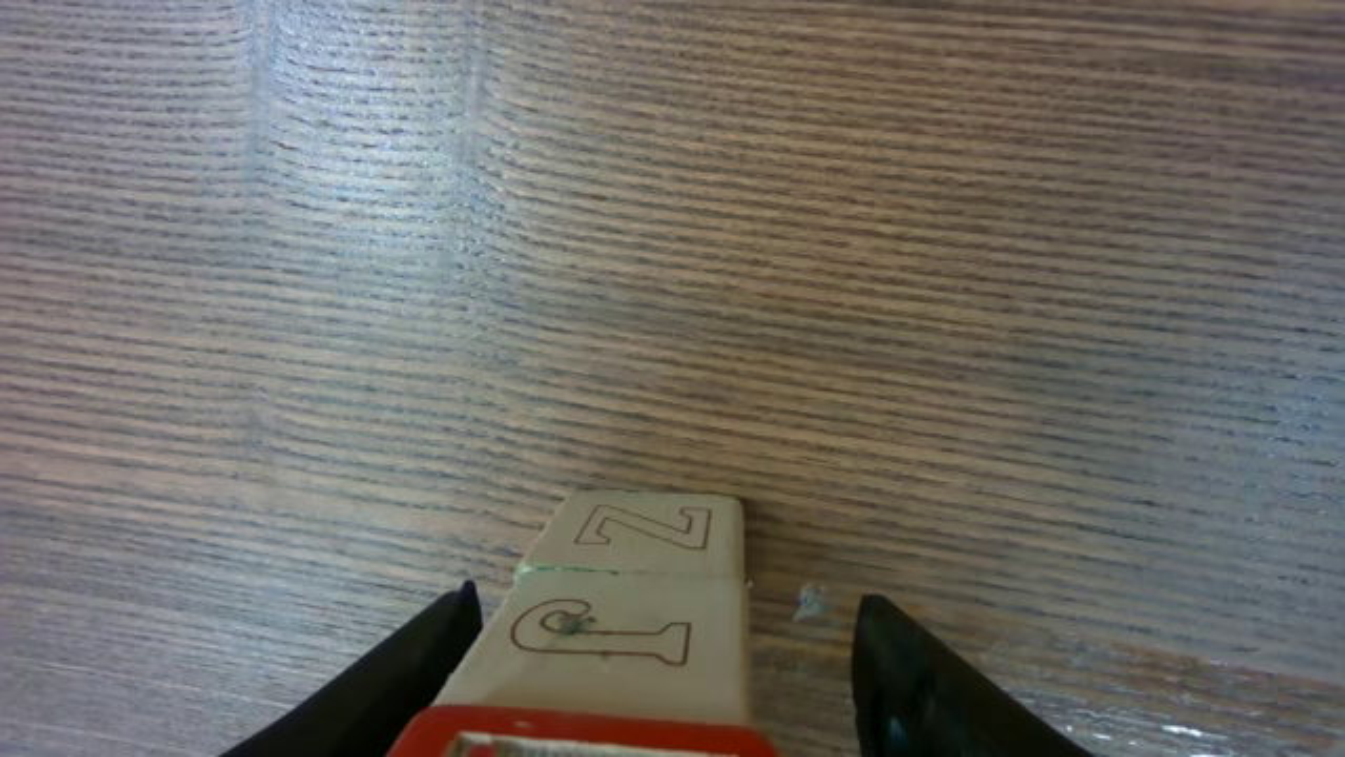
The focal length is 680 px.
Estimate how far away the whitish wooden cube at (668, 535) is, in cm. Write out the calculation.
Real size ≈ 2.9 cm
Endpoints: (544, 531), (741, 538)
Apparent size = √((741 - 544)² + (538 - 531)²) = 197 px
Depth = focal length · real size / apparent size = 680 · 2.9 / 197 = 10.0 cm
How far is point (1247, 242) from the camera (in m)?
0.102
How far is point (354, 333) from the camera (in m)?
0.119
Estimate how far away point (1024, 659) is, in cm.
11.7
